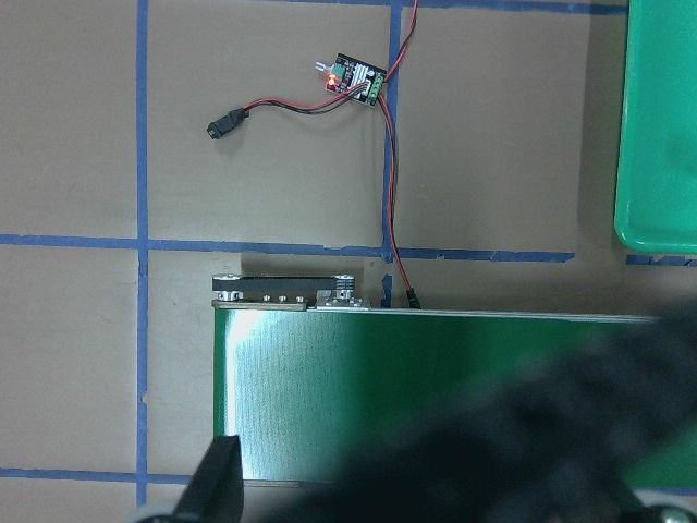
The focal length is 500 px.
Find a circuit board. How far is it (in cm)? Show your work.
Location: (350, 71)
Endpoints: (330, 70), (380, 89)
Apparent size = √((380 - 330)² + (89 - 70)²) = 53 px
Real size ≈ 5.1 cm
Depth = focal length × real size / apparent size = 500 × 5.1 / 53 = 48.1 cm
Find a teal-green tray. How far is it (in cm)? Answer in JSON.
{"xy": [657, 174], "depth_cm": 49.2}
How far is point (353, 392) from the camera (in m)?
0.43
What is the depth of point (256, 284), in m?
0.43
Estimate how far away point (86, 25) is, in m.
0.48
